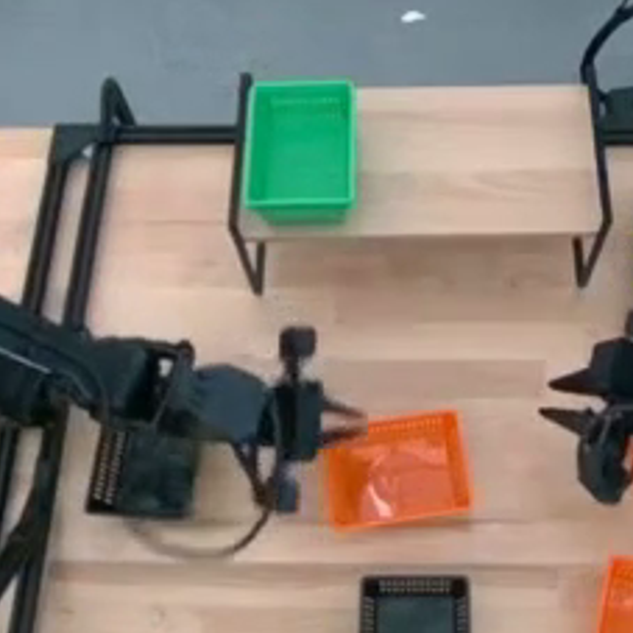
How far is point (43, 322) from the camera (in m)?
0.745
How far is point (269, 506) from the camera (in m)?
0.850
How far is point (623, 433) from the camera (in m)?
0.789
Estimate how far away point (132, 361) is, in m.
0.790
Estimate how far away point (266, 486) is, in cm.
86.4
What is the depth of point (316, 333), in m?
0.868
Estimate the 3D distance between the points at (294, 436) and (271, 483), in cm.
8.5
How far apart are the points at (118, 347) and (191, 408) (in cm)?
9.5
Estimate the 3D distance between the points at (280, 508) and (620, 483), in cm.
31.7
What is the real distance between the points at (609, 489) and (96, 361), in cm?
45.5
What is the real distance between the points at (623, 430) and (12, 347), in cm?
52.4
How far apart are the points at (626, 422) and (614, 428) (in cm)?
1.2
